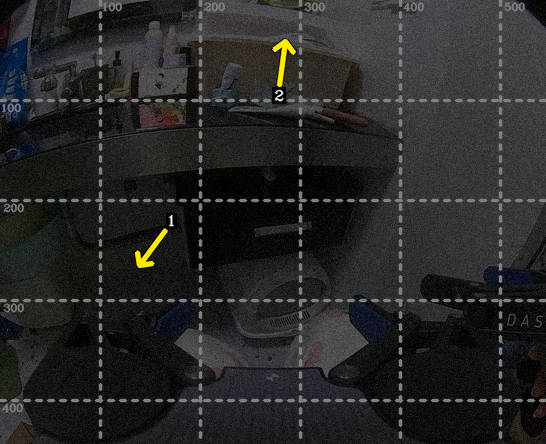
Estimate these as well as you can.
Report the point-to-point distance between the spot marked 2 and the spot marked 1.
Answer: It comes to 42 in.
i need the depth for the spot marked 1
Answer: That's 42 in.
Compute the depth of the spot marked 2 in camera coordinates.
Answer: It's roughly 17 in from the lens.
